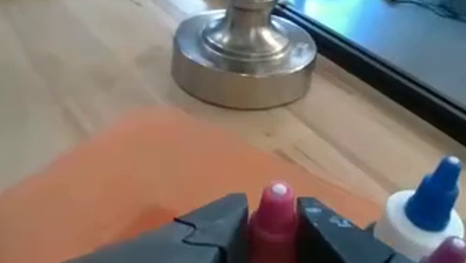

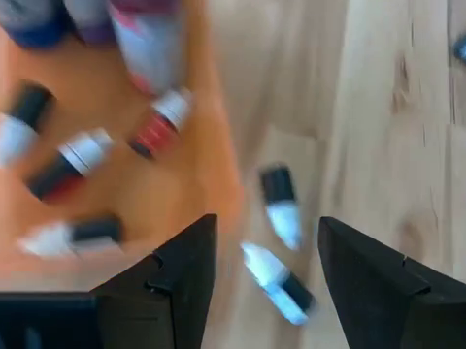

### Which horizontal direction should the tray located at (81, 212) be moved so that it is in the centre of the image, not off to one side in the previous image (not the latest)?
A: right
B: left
A

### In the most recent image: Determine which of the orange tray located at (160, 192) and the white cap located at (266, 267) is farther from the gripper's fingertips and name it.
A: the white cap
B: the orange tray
B

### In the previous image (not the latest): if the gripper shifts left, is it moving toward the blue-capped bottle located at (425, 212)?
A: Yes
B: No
B

